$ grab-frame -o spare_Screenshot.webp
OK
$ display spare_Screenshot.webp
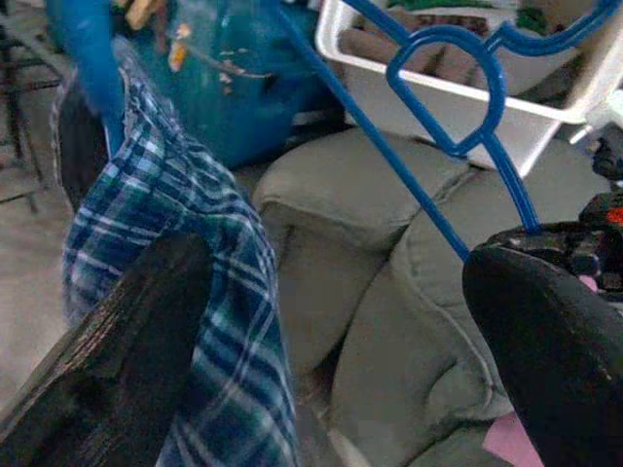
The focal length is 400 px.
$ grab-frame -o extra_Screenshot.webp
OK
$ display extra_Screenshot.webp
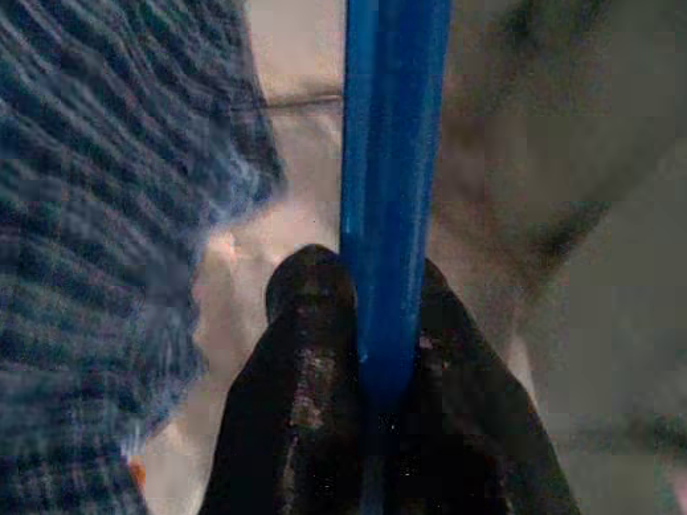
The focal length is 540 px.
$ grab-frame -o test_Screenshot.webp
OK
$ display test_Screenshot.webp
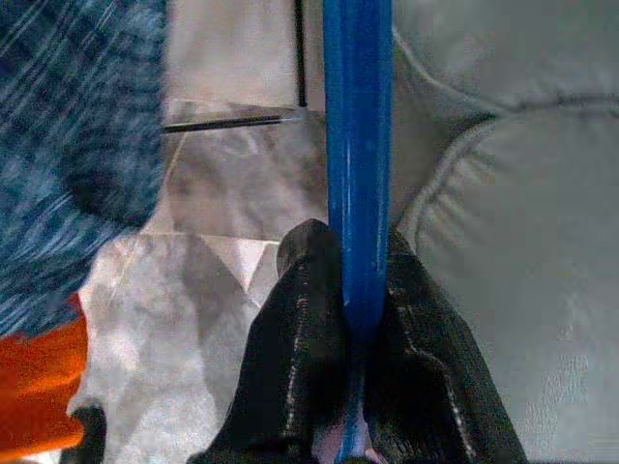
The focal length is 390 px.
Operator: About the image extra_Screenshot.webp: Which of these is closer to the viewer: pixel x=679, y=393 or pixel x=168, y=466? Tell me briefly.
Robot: Should be pixel x=679, y=393.
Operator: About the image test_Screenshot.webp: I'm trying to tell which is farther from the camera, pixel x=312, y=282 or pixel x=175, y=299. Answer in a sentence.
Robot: Pixel x=175, y=299 sits farther back.
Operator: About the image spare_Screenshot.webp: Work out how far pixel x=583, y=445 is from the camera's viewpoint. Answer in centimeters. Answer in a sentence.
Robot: The camera is 6.4 cm from pixel x=583, y=445.
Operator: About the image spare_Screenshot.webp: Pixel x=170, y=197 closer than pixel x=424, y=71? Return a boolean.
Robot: true
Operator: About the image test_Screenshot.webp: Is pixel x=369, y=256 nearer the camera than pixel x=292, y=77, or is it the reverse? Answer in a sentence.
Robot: Pixel x=369, y=256 is in front.
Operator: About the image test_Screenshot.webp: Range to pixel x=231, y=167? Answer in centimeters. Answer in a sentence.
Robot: Pixel x=231, y=167 sits about 80.1 cm away.
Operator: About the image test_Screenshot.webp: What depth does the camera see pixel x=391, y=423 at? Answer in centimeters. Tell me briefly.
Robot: Around 6.3 cm.
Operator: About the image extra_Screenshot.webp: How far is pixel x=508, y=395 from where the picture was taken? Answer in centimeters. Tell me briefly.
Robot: Approximately 6.1 cm.
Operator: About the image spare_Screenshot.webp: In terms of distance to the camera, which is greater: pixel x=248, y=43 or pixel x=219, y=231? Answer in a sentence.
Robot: That's pixel x=248, y=43.
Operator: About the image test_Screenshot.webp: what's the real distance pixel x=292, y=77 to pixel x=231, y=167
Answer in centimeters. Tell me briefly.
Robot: Around 23.5 cm.
